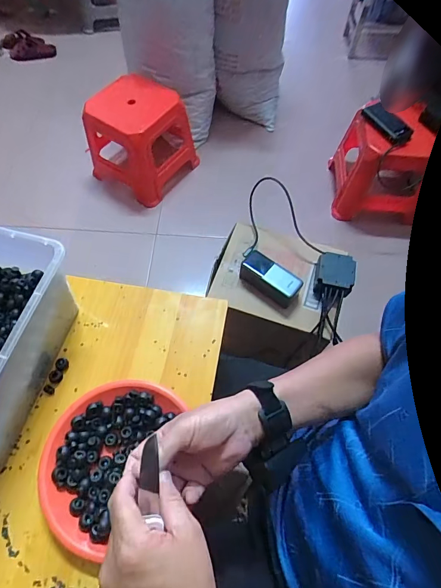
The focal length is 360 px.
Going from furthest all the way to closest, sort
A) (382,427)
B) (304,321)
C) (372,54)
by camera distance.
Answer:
(372,54) → (304,321) → (382,427)

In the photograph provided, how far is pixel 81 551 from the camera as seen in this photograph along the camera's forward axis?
0.402 m

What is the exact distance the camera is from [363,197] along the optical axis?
1.120 metres

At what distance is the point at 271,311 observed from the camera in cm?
75.1

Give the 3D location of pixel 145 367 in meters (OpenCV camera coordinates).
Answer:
(-0.109, 0.107, 0.521)

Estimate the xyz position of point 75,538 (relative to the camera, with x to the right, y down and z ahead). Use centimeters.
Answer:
(-16.4, 27.8, 40.9)

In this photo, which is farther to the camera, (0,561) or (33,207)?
(33,207)

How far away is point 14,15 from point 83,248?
1.068 metres

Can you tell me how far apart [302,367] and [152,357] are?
0.713 feet

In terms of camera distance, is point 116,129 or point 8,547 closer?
point 8,547

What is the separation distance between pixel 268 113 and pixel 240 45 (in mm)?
253

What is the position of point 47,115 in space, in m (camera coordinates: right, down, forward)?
(-0.772, -0.796, 1.609)

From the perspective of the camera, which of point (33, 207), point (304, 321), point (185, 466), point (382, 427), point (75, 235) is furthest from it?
point (33, 207)

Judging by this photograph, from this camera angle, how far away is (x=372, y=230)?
46.60 inches

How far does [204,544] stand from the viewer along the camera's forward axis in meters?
0.294

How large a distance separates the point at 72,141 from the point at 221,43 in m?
0.845

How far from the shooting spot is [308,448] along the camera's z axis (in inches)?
17.39

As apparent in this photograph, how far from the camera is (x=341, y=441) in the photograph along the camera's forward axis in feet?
1.282

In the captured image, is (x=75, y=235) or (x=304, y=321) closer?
(x=304, y=321)

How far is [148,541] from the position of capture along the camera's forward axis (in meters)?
0.280

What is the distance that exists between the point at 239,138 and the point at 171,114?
1.139 ft

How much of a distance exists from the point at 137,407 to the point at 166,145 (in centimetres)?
100.2

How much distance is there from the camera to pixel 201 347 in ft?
1.751
